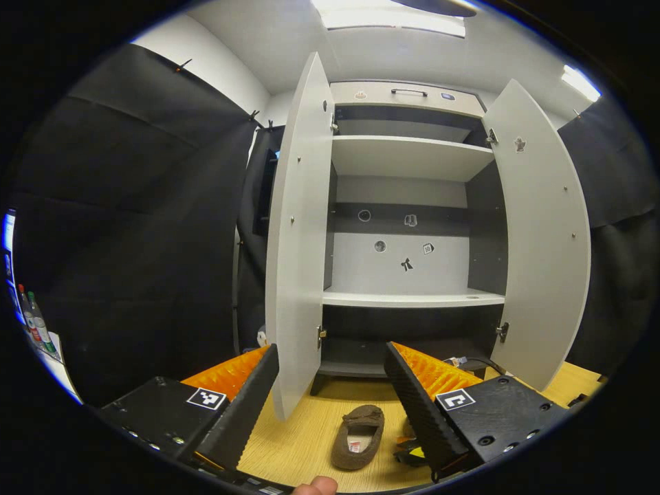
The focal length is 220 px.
The scene depth at pixel column 216, row 339 is 31 inches.
Pixel column 431, row 319 is more remote from the camera than pixel column 463, row 302 by 10 inches.
The scene depth at pixel column 253, row 298 is 37 inches.
Going straight from pixel column 327, row 397 to pixel column 431, row 319 covers 18 inches.
The estimated depth of pixel column 294, row 378 from the camera is 12 inches.
From the lens, pixel column 327, row 397 is about 20 inches away.
